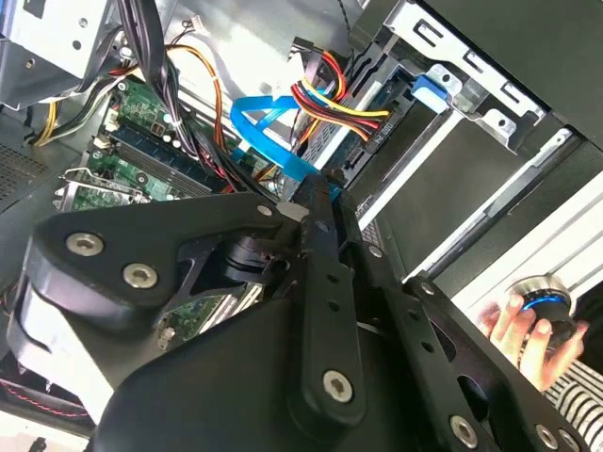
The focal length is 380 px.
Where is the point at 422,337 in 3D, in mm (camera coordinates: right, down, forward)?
(28, 26, 85)

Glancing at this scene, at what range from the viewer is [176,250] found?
0.262 feet

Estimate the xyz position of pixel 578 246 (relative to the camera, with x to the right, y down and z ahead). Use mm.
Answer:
(304, 24, 402)

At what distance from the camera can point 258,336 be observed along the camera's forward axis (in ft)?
0.241

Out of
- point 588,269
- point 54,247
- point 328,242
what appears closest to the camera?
point 54,247

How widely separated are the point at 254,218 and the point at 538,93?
13.0 cm

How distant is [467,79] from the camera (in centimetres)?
16.5

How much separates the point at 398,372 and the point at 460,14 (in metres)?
0.130

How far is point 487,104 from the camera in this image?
17.2cm

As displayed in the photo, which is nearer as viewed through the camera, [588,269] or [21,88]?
[21,88]

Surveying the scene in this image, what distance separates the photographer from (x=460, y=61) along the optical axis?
0.150 metres

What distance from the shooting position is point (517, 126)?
0.171 m

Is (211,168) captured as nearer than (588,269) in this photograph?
Yes

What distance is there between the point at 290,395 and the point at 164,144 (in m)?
0.301

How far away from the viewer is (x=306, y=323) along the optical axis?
73 mm

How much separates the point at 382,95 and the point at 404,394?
0.145m

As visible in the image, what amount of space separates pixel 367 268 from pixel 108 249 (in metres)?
0.073

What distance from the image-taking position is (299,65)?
17.8 centimetres

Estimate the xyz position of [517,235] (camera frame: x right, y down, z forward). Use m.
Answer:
(0.110, 0.006, 0.188)

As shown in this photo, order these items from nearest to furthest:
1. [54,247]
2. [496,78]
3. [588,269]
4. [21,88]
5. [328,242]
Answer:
[54,247] < [328,242] < [496,78] < [21,88] < [588,269]

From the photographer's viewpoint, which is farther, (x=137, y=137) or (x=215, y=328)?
(x=137, y=137)

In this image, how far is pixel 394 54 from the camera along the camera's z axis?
185 mm

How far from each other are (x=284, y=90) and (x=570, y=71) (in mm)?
121
